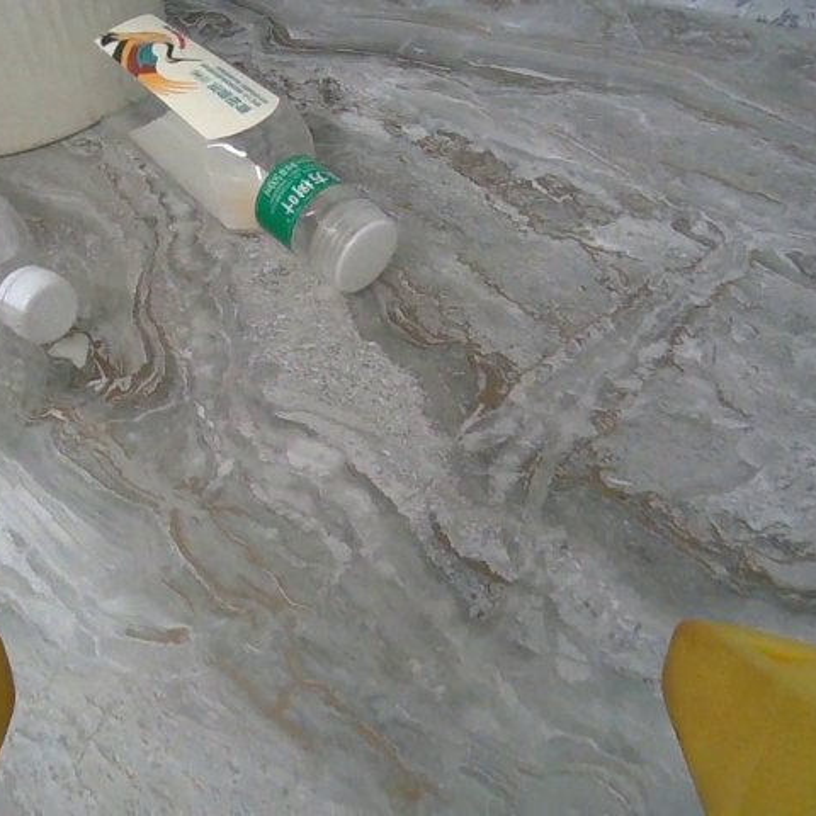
If someone named the wrong side of the white-capped bottle @ x=221, y=135 for the white cap @ x=36, y=298 from the camera's view, which side would a correction say: left or right?
=> Left.
Suppose the lens faces south horizontally: is the white-capped bottle @ x=221, y=135 more to the east or west of the image centre?
=> East.
Moving sideways at a steady speed, the white cap @ x=36, y=298 would exit the picture quickest by heading which way, right or left?
=> Left.
Sorting by position in the frame with the highest in the image listed first, which of the white-capped bottle @ x=221, y=135 or the white cap @ x=36, y=298 comes first?
=> The white-capped bottle.
Scanning the photo from top to bottom, do you reach the white cap @ x=36, y=298 after the white-capped bottle @ x=221, y=135?
=> Yes.
